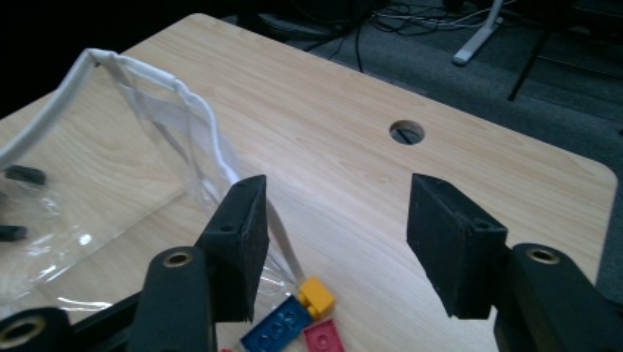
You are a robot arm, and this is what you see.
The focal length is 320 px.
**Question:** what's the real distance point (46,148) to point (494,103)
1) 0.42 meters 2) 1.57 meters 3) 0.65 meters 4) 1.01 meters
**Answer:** 2)

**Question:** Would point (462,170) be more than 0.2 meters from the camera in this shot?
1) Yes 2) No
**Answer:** 1)

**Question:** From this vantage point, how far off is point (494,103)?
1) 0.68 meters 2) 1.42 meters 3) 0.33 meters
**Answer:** 2)

